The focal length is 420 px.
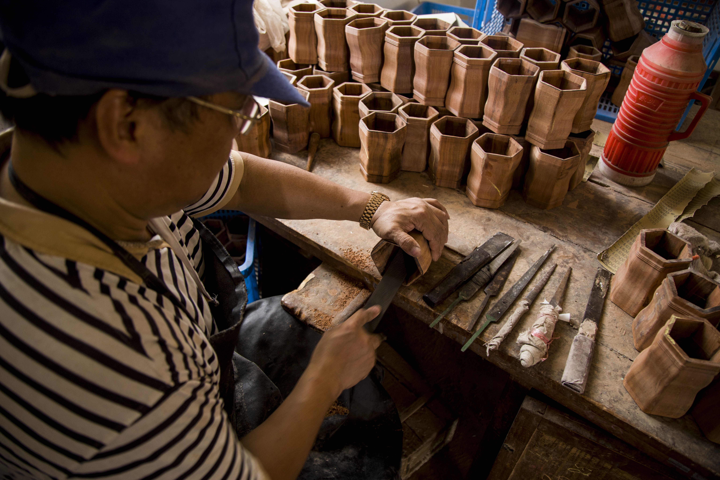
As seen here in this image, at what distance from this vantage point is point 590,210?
218cm

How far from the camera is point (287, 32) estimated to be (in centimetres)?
289

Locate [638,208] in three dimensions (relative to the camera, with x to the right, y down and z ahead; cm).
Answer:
(146, -16, 220)

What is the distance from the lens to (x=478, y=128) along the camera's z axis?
6.98ft

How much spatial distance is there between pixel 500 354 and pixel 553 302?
1.08 feet

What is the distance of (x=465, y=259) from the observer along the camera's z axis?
1812 millimetres

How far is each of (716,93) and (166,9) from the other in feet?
14.2

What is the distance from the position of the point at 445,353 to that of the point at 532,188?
1.18 m

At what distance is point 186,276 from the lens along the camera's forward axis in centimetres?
115

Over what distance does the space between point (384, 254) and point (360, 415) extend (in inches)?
25.1

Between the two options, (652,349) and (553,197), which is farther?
(553,197)

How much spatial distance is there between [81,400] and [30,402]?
89 mm

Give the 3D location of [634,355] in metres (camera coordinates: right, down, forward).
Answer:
(0.98, 0.41, 1.49)

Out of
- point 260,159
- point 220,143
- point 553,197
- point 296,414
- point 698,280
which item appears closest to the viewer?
point 220,143

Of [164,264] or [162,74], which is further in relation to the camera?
[164,264]

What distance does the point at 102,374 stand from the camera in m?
0.76

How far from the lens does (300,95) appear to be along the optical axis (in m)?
1.05

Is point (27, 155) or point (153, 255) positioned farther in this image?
point (153, 255)

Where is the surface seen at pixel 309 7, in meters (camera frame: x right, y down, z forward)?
(-0.32, -1.47, 2.66)

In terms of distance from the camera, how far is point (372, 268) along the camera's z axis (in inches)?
71.7

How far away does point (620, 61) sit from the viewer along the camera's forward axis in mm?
3133

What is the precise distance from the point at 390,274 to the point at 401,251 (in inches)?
4.5

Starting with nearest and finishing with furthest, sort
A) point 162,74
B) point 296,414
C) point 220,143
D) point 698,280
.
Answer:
point 162,74 < point 220,143 < point 296,414 < point 698,280
